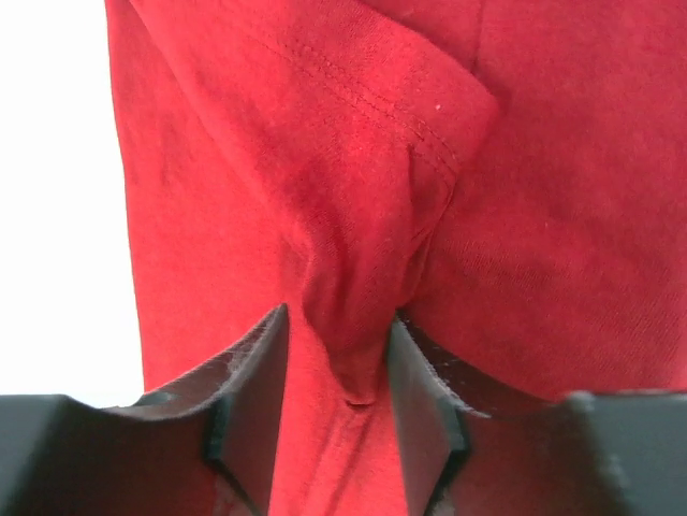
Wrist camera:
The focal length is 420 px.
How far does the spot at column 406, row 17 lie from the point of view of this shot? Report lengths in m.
I'd say 0.128 m.
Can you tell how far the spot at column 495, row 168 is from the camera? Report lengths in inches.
Roughly 4.9 in.
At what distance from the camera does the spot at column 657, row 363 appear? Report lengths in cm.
Approximately 11.8 cm.
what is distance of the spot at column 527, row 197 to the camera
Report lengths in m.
Its depth is about 0.123 m.
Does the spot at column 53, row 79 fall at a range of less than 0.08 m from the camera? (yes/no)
no
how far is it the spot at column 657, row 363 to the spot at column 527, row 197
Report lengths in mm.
About 60 mm, straight-line.
